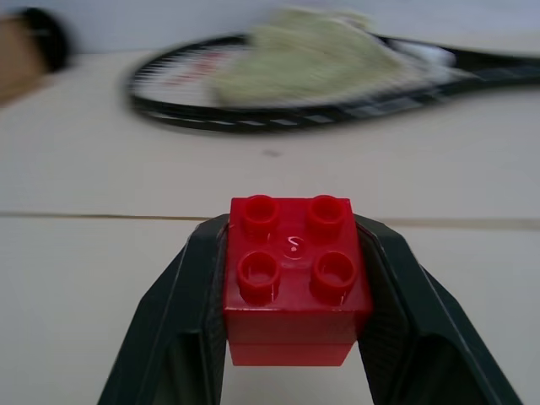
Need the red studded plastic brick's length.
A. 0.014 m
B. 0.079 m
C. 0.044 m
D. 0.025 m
C. 0.044 m
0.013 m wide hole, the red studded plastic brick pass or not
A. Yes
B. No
B. No
